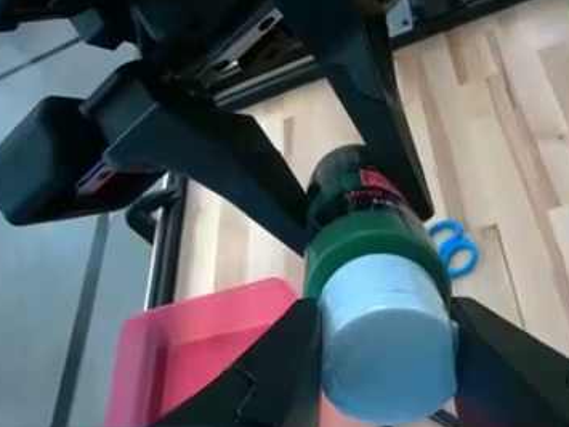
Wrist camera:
(1) If I'm looking through this camera, how far away is point (516,368) in centimetres? Reply in plain English.
Solution: In this image, the depth of point (516,368) is roughly 6.9 centimetres.
(2) Give the depth of point (72,40) relative to the camera. Use centimetres. Reply in plain English.
Solution: The depth at point (72,40) is 337.2 centimetres.
(3) Please report the distance between the lens and point (492,158). Use centimetres. Reply in plain English.
Solution: Point (492,158) sits 49.6 centimetres from the camera.
(4) Point (374,50) vs point (531,177), which is nearer the lens? Reply in plain English.
Solution: Of the two, point (374,50) and point (531,177), the one nearest the camera is point (374,50).
(5) Let me check the distance from point (492,158) to point (278,227). Use centimetres. Reply in plain English.
Solution: The segment joining point (492,158) and point (278,227) has a length of 39.7 centimetres.
(6) i need the depth for point (278,227)
Use centimetres. Reply in plain English.
Solution: Point (278,227) has a depth from the camera of 16.3 centimetres.
(7) How far is point (175,24) from where the picture was taken in centimetres? Reply in plain English.
Solution: In camera coordinates, point (175,24) has a depth of 15.5 centimetres.
(8) Let me check the distance from point (531,177) to point (374,50). Use centimetres. Reply in plain English.
Solution: Point (374,50) lies at a distance from point (531,177) of about 38.0 centimetres.
